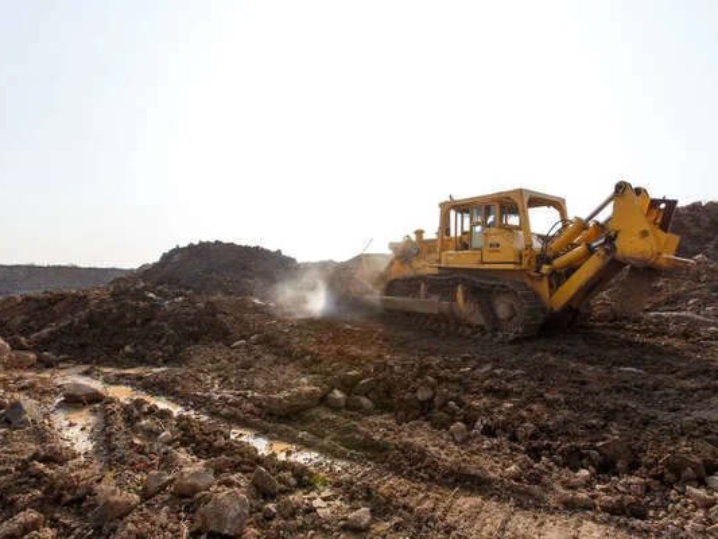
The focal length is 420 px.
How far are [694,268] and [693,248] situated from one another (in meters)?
2.58

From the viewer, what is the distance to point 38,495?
3.04 m

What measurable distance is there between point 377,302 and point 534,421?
6356 mm

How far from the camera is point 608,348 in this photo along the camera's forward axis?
6.72 m

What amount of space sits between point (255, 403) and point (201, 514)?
2.27 meters

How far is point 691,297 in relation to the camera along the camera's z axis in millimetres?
9246

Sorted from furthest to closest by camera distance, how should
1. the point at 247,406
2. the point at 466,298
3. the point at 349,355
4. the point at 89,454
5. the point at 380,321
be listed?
the point at 380,321
the point at 466,298
the point at 349,355
the point at 247,406
the point at 89,454

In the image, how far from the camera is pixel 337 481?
10.8 ft

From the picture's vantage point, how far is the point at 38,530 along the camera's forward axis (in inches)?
107

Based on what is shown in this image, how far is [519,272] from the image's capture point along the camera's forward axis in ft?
26.1

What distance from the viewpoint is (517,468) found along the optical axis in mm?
3273

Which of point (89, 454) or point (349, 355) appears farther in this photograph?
point (349, 355)

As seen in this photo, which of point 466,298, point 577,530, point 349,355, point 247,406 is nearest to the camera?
point 577,530

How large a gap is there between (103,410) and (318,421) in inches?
110

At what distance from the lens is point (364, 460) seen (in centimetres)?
374

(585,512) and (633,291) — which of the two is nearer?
(585,512)

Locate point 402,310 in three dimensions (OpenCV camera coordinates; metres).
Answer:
(0.98, 0.94, 9.70)

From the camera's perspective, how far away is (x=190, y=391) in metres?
5.89

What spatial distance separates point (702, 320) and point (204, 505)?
8794mm

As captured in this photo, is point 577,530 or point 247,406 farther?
point 247,406

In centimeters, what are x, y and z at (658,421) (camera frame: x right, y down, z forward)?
(272, 138, 388)

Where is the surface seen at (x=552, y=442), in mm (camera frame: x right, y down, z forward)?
(1688, 1509, 3707)

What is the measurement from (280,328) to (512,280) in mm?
4789
